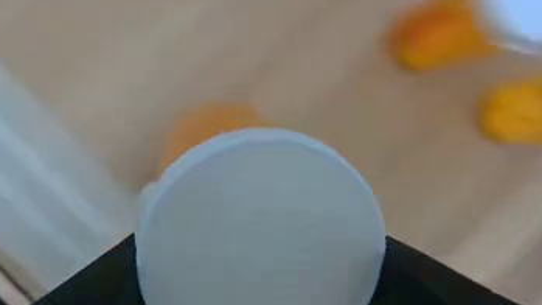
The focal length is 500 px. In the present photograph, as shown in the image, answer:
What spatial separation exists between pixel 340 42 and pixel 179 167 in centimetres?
10.6

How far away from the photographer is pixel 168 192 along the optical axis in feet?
0.285

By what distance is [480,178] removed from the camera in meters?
0.188

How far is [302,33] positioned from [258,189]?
9.9cm

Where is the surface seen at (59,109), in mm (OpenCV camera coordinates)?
(-69, -14, 158)

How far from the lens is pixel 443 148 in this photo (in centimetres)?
18.5

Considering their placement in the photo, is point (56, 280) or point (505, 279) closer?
point (56, 280)

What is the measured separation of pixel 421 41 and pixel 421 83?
17mm

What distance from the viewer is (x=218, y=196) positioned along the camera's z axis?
0.088 metres

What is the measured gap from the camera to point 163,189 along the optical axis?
3.43 inches

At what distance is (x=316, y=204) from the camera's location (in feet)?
0.298

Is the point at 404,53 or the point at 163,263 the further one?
the point at 404,53

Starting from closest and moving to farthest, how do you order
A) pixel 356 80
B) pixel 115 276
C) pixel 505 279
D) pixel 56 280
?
pixel 115 276 < pixel 56 280 < pixel 356 80 < pixel 505 279

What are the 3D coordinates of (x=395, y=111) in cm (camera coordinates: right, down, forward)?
(4.2, -1.4, 18.1)

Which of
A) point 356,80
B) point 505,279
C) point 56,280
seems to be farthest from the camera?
point 505,279

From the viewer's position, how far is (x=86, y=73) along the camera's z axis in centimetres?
16.0

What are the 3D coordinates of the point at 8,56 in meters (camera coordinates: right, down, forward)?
(-0.086, -0.031, 0.155)

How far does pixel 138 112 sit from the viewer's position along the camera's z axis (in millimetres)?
163

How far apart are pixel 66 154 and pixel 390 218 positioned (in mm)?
113

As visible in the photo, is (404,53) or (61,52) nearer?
(61,52)

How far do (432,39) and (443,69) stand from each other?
0.020m

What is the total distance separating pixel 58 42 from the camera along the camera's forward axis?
0.519 feet

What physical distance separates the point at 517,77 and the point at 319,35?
0.239ft
